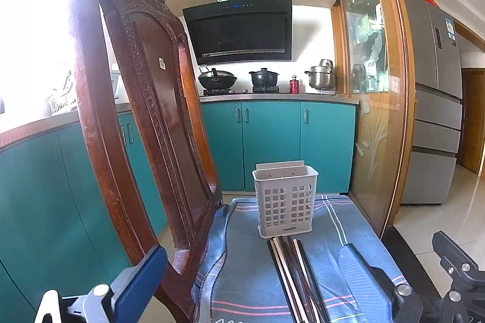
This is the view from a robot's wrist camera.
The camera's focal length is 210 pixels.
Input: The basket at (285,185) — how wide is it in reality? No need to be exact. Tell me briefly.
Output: 133 mm or so.
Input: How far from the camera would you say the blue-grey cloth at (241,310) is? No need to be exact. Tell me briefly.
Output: The blue-grey cloth at (241,310) sits about 303 mm away.
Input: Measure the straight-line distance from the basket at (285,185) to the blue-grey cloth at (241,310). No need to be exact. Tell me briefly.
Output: They're about 270 mm apart.
